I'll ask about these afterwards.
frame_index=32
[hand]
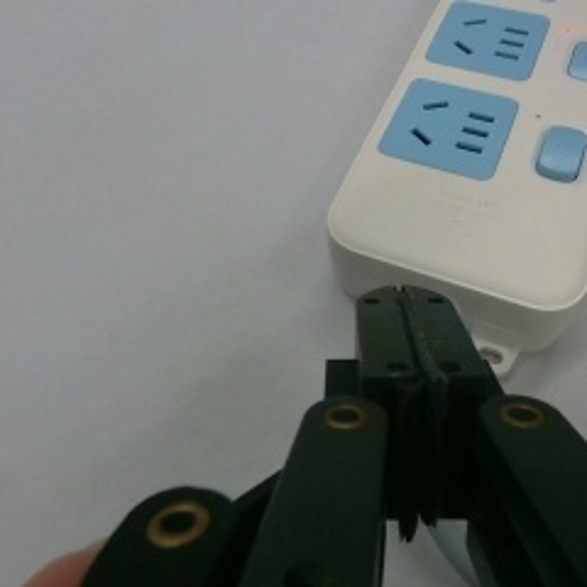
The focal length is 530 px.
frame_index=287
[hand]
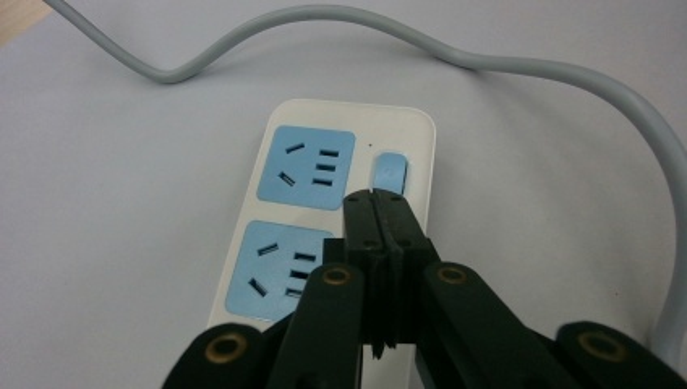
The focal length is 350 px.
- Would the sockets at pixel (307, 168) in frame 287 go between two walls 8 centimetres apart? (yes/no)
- Yes.
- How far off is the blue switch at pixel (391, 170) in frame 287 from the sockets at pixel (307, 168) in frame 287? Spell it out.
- Three centimetres.
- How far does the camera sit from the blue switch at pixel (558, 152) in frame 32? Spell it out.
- Fifteen centimetres.
